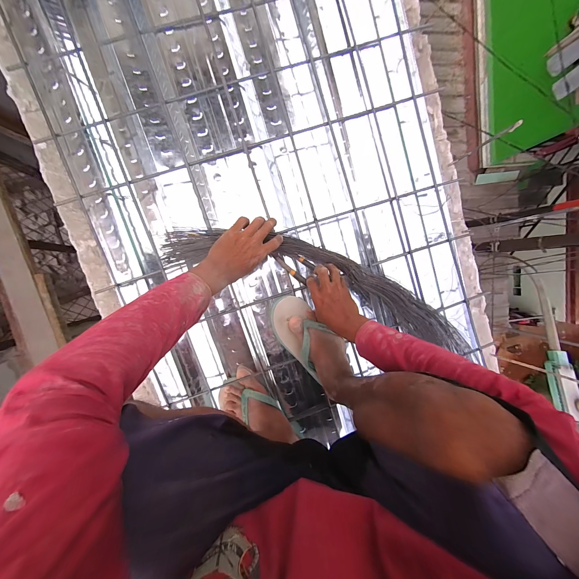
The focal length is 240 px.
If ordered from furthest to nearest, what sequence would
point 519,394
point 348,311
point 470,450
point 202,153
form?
point 202,153, point 348,311, point 519,394, point 470,450

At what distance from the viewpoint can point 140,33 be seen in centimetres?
52.0

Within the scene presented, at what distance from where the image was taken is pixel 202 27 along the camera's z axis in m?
0.516

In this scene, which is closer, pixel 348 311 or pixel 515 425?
pixel 515 425

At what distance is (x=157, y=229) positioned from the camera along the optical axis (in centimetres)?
61.2

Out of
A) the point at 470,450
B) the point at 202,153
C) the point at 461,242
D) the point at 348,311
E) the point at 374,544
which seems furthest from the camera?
the point at 461,242

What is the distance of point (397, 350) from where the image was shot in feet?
1.281

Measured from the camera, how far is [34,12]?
1.668ft

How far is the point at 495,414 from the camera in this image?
191 millimetres

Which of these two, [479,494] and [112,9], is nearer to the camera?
[479,494]

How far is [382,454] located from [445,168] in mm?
722

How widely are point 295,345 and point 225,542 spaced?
1.182ft

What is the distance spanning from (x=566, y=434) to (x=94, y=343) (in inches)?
17.21

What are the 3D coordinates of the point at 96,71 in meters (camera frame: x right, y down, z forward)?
(-0.443, -0.500, 0.558)

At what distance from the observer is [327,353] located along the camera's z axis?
1.790ft

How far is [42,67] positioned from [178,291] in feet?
2.049

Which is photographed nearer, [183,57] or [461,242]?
[183,57]

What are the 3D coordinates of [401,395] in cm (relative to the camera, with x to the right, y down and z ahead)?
(12.5, 11.8, 27.0)

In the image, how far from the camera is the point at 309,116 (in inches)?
25.51

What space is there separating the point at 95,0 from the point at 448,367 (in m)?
0.968

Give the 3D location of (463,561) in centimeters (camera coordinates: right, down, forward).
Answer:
(10.9, 17.1, 15.3)

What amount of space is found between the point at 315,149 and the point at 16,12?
26.47 inches

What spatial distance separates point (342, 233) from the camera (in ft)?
2.222
